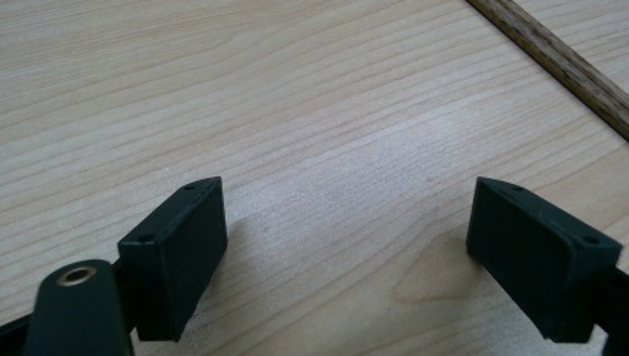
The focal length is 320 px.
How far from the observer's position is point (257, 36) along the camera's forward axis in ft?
0.492

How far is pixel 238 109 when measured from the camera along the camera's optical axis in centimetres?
12.9

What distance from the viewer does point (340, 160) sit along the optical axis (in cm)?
11.7

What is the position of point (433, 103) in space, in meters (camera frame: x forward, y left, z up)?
(0.130, -0.048, 0.030)

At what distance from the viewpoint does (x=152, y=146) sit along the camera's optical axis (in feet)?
0.394

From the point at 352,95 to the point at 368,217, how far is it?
0.175 ft

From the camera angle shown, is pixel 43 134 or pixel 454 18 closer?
pixel 43 134

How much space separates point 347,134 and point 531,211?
0.225 feet

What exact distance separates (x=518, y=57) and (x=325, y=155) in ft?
0.334

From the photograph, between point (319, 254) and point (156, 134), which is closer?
point (319, 254)

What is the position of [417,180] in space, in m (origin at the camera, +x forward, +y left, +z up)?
(0.113, -0.036, -0.001)

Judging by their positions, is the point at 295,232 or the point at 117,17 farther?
the point at 117,17

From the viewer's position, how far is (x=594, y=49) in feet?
0.473

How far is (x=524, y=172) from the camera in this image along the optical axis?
0.114 m

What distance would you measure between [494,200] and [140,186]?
0.110 metres

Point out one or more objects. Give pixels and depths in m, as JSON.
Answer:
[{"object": "stick", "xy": [562, 63], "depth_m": 0.136}]

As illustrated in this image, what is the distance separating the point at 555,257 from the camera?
2.41 inches

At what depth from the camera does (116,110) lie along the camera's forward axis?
129mm
